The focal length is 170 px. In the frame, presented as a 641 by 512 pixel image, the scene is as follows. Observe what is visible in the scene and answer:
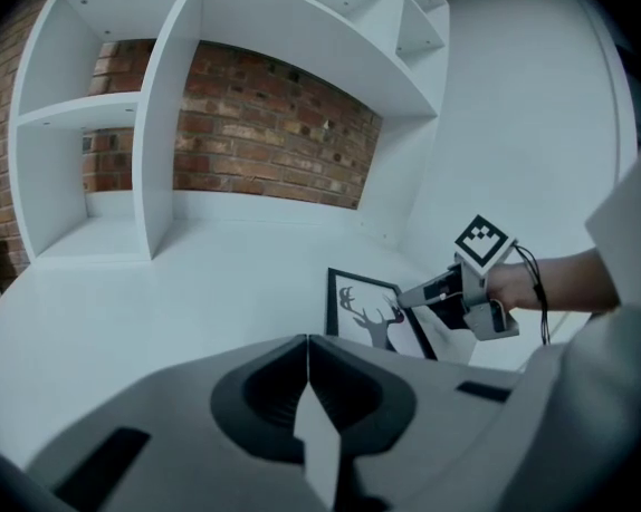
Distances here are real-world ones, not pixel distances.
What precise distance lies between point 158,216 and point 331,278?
358mm

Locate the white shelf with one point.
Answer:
(165,114)

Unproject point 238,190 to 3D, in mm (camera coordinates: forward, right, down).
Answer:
(510, -277, -225)

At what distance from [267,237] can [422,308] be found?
39.4 cm

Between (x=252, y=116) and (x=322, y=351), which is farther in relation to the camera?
(x=252, y=116)

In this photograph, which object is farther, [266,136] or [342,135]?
[342,135]

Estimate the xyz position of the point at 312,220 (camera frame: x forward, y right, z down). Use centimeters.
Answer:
(62.7, -3.1, -13.6)

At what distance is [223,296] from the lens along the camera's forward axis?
0.674ft

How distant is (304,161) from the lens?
58.8cm

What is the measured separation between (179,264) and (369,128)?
0.876 metres

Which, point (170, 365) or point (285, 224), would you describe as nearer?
point (170, 365)

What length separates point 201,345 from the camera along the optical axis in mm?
136

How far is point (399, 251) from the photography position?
2.019ft

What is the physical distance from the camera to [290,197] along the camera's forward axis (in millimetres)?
635

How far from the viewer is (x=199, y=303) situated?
179 millimetres

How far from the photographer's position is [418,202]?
21.19 inches

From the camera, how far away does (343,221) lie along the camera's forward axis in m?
0.713

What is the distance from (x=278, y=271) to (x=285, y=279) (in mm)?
26
